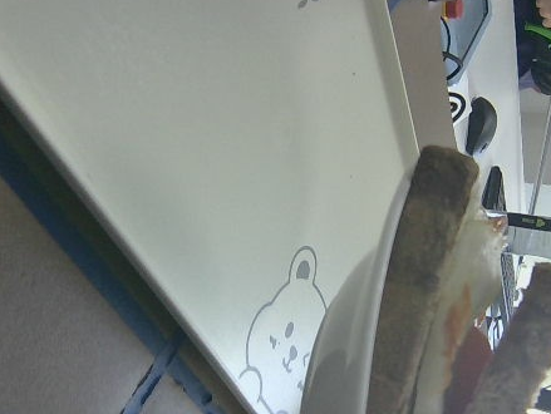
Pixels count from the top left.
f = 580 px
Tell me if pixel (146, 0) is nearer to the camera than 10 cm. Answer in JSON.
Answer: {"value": false}
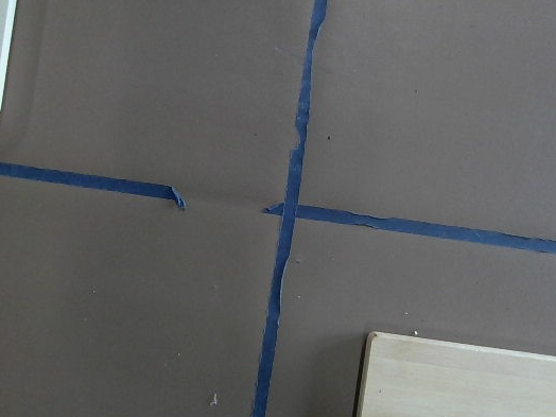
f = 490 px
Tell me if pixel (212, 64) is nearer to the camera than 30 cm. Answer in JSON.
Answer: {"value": false}
